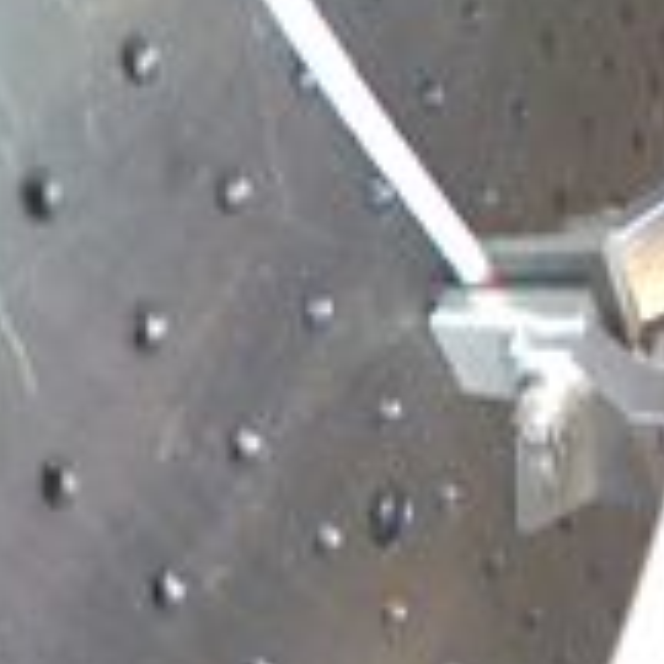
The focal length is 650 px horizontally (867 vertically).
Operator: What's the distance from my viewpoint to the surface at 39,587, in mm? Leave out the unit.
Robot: 93
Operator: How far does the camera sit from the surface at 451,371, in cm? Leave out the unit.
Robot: 14.6
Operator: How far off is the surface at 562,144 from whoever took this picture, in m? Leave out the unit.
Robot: 0.173
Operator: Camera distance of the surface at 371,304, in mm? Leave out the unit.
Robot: 132
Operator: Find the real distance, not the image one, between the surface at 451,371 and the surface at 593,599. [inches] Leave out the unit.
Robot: 3.5
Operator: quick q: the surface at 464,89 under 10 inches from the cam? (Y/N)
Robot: Y
